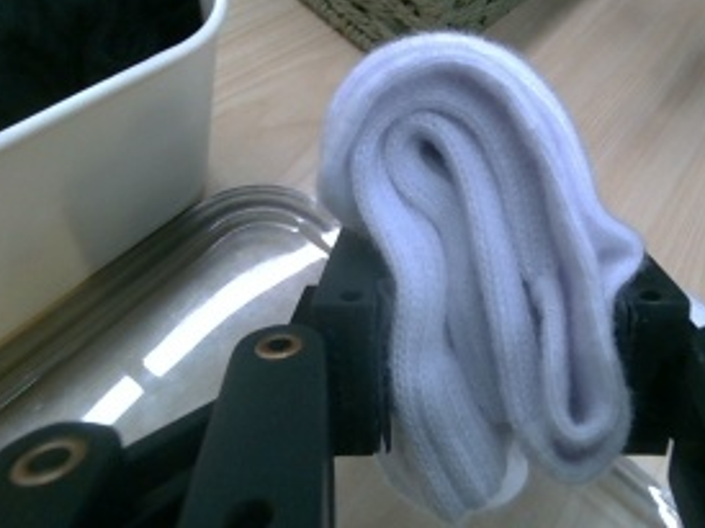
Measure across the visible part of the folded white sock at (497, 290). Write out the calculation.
Real span: about 6.3 cm
Edge pixels: (438, 32), (537, 464)
Span in the image = sqrt((537 - 438)^2 + (464 - 32)^2) = 443 px
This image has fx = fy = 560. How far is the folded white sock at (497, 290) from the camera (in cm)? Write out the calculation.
Depth = focal length * real span / span in the image = 560 * 6.3 / 443 = 8.0 cm
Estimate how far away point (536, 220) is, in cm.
8.1
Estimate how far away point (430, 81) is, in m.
0.080
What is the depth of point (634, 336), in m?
0.075
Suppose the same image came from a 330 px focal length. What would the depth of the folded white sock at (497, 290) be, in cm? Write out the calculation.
Depth = focal length * real span / span in the image = 330 * 6.3 / 443 = 4.7 cm
